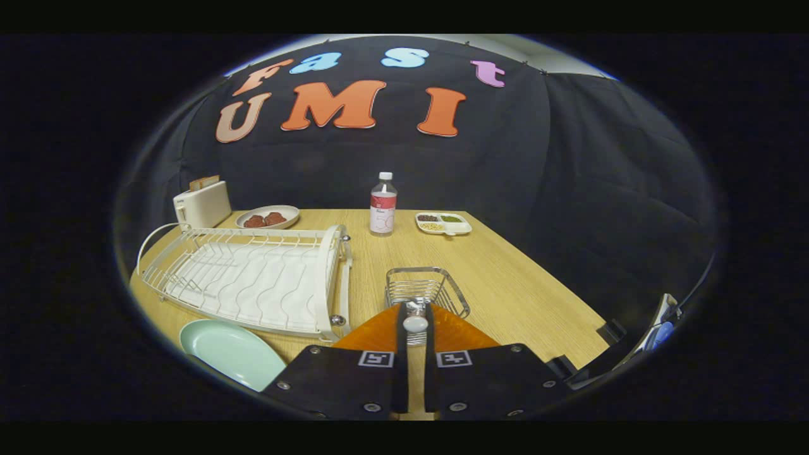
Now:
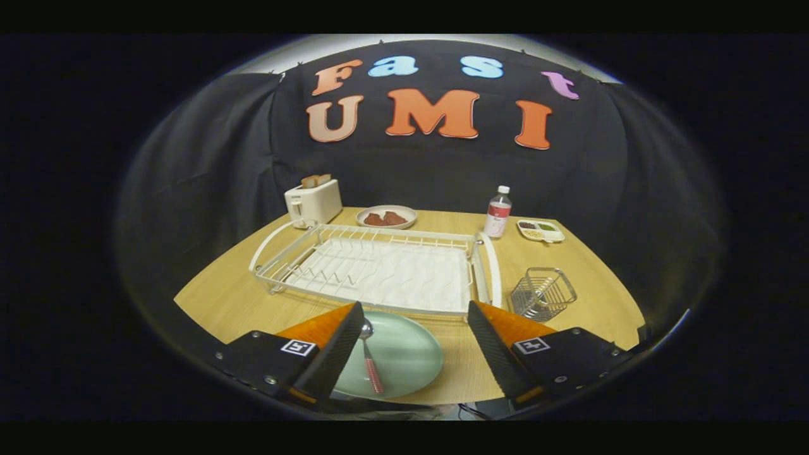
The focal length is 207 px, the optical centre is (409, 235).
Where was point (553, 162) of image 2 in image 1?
[459, 148]
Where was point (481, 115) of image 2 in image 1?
[383, 104]
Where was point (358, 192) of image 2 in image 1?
[254, 194]
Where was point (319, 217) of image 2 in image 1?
[200, 221]
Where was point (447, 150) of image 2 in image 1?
[342, 142]
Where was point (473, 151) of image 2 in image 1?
[371, 142]
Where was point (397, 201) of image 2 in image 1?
[287, 201]
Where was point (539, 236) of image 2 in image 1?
[439, 228]
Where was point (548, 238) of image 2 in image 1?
[451, 230]
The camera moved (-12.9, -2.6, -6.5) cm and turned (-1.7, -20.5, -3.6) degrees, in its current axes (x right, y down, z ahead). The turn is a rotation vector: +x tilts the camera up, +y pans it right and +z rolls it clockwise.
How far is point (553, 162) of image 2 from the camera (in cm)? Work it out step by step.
Match in image 1: (459, 148)
Lens distortion: too large to triangulate
Estimated depth ≈ 64.1 cm
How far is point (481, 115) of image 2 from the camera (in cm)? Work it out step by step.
Match in image 1: (383, 104)
Lens distortion: too large to triangulate
Estimated depth ≈ 60.9 cm
